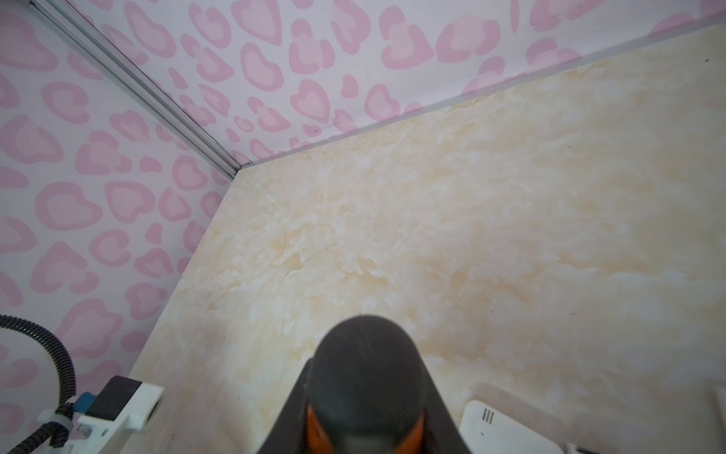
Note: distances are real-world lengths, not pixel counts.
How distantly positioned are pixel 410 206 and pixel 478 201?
7.3 cm

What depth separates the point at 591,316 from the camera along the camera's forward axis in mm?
176

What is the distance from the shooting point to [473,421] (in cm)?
16.4

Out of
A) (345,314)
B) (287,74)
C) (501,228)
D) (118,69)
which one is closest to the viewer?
(501,228)

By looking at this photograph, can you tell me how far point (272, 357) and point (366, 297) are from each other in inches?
4.90

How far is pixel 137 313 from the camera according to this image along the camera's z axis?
1.529 ft

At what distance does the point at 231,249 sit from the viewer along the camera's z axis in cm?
42.9

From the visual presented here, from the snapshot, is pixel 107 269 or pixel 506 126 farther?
pixel 107 269

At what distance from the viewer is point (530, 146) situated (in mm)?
265

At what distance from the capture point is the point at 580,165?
231 mm

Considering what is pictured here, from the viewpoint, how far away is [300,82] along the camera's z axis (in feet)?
1.37

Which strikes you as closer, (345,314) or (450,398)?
(450,398)

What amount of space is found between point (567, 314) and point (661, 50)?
0.27 m

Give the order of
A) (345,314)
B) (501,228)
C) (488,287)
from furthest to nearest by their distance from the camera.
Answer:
(345,314) > (501,228) > (488,287)

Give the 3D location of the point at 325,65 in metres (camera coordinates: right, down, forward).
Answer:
(-0.054, -0.231, 0.387)

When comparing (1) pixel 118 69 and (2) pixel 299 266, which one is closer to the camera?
(2) pixel 299 266

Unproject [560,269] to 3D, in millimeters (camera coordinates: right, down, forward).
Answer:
(155, 31, 198)

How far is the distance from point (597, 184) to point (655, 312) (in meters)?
0.10

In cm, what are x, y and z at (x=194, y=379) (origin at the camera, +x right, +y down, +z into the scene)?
(-20.9, 17.8, 32.0)

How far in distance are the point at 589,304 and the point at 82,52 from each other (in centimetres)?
73.5

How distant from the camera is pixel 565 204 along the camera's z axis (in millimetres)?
221

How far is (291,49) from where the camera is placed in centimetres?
37.9

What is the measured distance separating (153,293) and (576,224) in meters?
0.65
